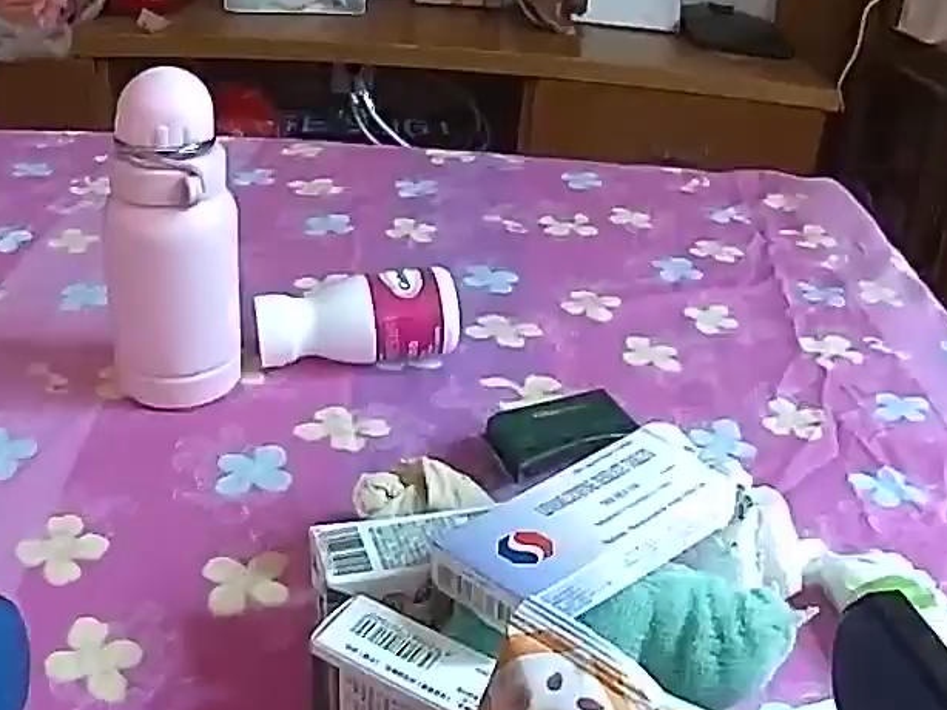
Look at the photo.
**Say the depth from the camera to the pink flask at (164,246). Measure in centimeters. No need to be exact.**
Somewhere near 43 cm.

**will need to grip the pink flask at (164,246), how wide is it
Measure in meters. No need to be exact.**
Probably around 0.07 m.

